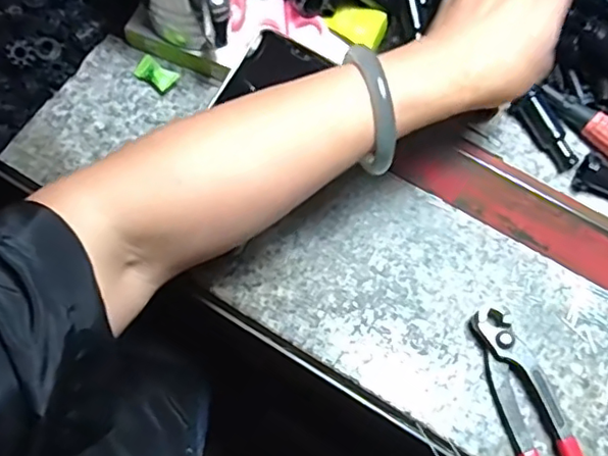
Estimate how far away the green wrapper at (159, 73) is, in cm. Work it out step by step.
Endpoints: (137, 63), (174, 86)
True size ≈ 3.3 cm
Size in pixels = √((174 - 137)² + (86 - 63)²) = 44 px
Focal length ≈ 590 px
Depth = focal length × true size / size in pixels = 590 × 3.3 / 44 = 44.2 cm
